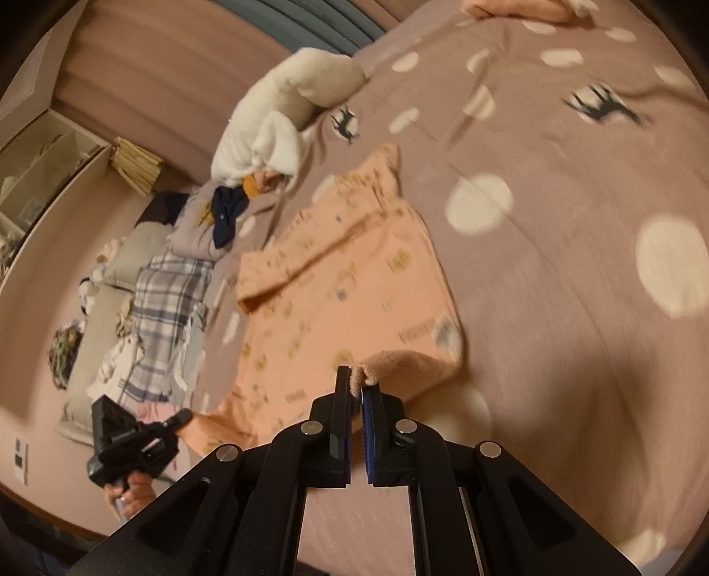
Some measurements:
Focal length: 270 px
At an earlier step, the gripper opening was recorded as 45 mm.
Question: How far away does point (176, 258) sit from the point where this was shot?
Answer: about 97.0 centimetres

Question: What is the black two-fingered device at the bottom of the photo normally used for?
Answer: Gripping and holding objects

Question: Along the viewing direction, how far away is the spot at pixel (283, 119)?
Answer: about 50.5 centimetres

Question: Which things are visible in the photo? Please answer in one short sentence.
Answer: A spotted bed covering, a peach patterned garment, a fluffy white item, a plaid cloth, curtains, shelves and black grippers are visible.

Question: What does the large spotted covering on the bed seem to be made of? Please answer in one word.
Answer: Fabric

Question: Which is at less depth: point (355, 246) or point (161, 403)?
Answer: point (355, 246)

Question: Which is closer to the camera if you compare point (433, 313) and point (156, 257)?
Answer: point (433, 313)

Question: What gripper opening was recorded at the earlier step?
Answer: 45 mm

